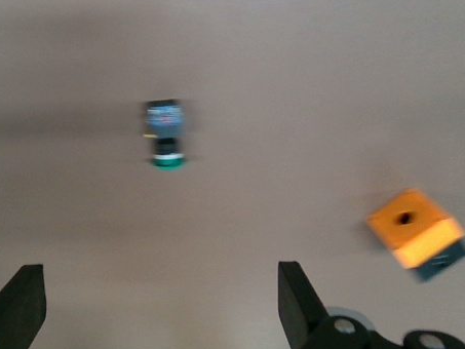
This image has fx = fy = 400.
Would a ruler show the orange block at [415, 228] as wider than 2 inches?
Yep

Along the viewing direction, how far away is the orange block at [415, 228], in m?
Around 0.474 meters

